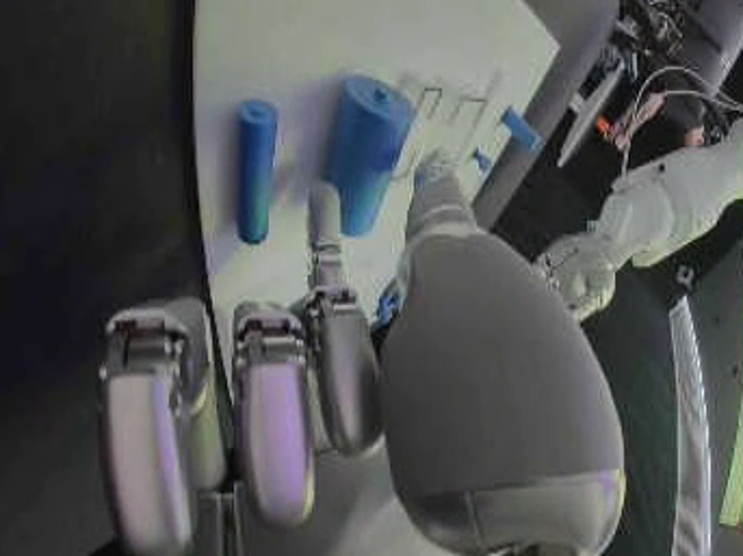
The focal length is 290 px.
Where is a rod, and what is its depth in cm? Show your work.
Position in the image: (252, 169)
Endpoints: (256, 100), (256, 243)
Span in pixels = 243 - 100 = 143 px
Real span: about 4.8 cm
Depth = focal length * real span / span in pixels = 290 * 4.8 / 143 = 9.7 cm
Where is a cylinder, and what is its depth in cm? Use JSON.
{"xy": [367, 150], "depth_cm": 12.6}
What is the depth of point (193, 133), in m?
0.087
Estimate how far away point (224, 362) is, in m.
0.189
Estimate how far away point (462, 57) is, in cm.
17.1
